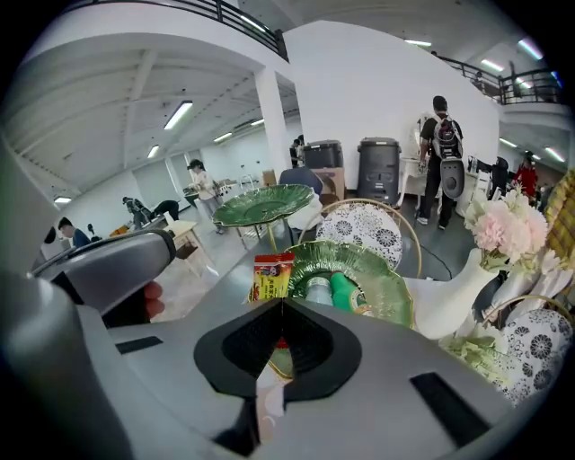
Check whether the distance from the camera to the green bottle at x=349, y=293 is below 0.2 m. Answer in JSON.
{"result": true}
Could you figure out which of pixel x=283, y=202 and the green leaf-shaped dish at x=392, y=287 is farther away? Answer in JSON.
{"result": "pixel x=283, y=202"}
What's the camera's distance to pixel x=368, y=192 in meters? Answer in JSON.
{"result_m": 1.74}
depth from camera for pixel x=167, y=172
[meters] Answer in JSON.
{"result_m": 4.10}
Which has the larger depth value, pixel x=405, y=298 or pixel x=194, y=295? Answer in JSON.
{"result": "pixel x=194, y=295"}
Not the pixel distance, the real one: how far is the green bottle at x=349, y=293 from the green leaf-shaped dish at x=392, y=287 in meters? Answer in JSON.
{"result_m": 0.07}
